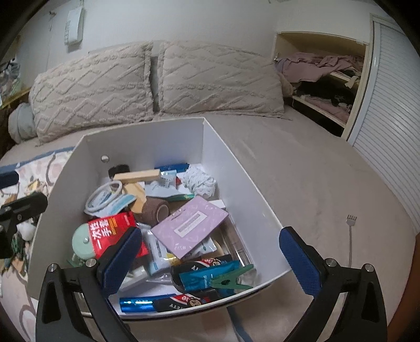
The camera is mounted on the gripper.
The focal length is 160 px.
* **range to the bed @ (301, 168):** 43.2 centimeters.
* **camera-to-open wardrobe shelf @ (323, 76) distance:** 63.3 centimeters.
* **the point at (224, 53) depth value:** 62.0 centimeters.
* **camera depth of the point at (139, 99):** 58.8 centimeters.
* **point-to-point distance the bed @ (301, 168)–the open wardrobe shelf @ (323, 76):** 72.0 centimeters.
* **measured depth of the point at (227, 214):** 22.3 centimeters.
